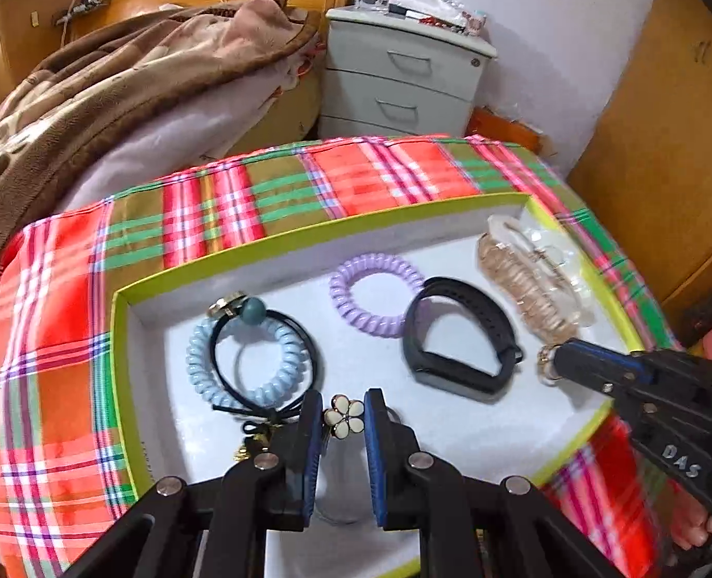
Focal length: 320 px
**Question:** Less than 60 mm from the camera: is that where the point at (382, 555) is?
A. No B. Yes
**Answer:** A.

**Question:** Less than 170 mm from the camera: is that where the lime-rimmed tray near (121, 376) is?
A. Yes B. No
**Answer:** A.

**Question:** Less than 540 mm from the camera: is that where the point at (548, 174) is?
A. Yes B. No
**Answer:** A.

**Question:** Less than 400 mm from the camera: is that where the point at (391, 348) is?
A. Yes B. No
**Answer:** A.

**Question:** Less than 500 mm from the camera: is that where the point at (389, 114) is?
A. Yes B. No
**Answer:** B.

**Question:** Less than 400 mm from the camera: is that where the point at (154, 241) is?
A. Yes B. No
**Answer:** A.

